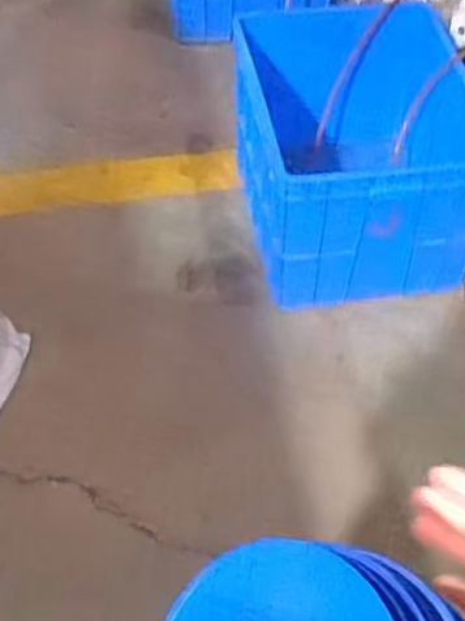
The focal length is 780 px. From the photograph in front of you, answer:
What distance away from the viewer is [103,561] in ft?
4.554

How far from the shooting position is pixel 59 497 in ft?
4.866

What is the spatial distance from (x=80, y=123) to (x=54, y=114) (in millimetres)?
81

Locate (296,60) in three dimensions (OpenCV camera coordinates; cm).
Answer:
(15.7, -58.8, 195.5)

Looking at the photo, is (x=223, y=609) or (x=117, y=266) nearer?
(x=223, y=609)

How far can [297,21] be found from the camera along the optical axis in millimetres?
1903

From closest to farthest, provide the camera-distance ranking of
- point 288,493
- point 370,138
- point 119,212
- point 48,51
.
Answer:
point 288,493 → point 119,212 → point 370,138 → point 48,51

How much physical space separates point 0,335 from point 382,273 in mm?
856

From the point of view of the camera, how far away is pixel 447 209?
5.510ft

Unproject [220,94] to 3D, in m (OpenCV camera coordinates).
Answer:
(-0.028, -0.603, 2.323)

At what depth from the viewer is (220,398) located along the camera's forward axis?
5.334ft

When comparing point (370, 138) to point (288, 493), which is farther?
point (370, 138)

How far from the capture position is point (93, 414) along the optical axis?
1.620 meters

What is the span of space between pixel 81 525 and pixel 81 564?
77 millimetres

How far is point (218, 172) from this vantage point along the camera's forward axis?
2.189 m

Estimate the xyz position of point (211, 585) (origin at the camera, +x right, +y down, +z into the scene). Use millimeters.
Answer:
(-12, 151, 413)

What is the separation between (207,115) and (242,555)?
197.9 cm

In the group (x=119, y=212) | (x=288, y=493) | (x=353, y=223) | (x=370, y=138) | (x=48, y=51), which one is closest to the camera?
(x=288, y=493)

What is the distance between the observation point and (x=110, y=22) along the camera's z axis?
2.533m

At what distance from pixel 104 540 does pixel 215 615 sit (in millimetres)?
1070

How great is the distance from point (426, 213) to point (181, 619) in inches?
54.44

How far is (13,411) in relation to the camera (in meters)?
1.639
